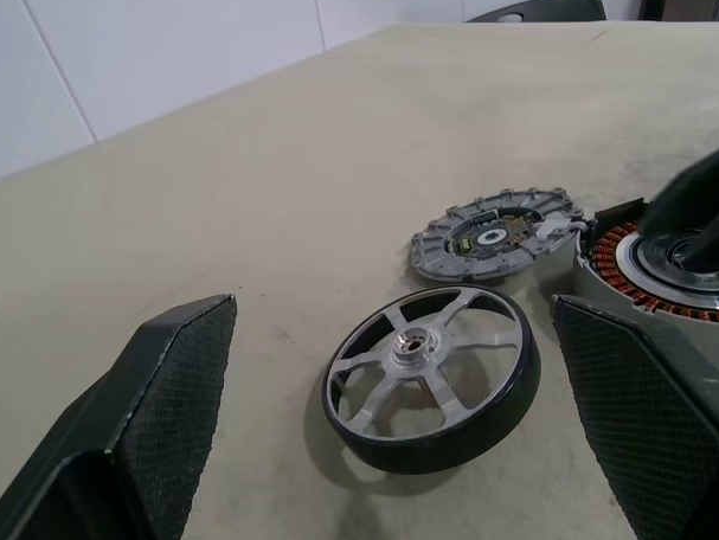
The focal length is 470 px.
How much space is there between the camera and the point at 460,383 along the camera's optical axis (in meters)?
0.181

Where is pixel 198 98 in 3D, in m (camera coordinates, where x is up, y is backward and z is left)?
(0.240, -0.641, 0.225)

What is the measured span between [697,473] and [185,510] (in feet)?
0.242

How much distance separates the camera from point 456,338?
6.59 inches

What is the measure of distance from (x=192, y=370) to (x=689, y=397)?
74mm

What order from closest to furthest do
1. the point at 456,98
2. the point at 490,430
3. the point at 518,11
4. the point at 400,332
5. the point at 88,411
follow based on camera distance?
1. the point at 88,411
2. the point at 490,430
3. the point at 400,332
4. the point at 456,98
5. the point at 518,11

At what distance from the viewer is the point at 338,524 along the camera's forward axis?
0.505 ft

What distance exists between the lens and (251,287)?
10.57 inches

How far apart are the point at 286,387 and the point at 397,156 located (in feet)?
0.755

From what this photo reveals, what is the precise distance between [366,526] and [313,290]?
13.1 cm

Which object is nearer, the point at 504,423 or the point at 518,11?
the point at 504,423

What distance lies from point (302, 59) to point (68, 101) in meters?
0.352

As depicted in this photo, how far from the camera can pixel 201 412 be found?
81mm

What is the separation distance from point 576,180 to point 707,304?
0.148 m

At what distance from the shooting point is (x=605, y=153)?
324mm

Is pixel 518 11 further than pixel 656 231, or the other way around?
pixel 518 11

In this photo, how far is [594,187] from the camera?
29.3 cm

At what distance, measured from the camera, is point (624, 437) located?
0.076 meters

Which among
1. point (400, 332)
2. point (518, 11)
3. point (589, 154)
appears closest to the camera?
point (400, 332)

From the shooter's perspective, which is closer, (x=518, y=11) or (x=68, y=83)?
(x=68, y=83)

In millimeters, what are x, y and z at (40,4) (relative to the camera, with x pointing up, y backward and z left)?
(287, -487, 343)

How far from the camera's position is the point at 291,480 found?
0.170 m

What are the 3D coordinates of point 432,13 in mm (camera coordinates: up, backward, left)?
(486, -871, -139)
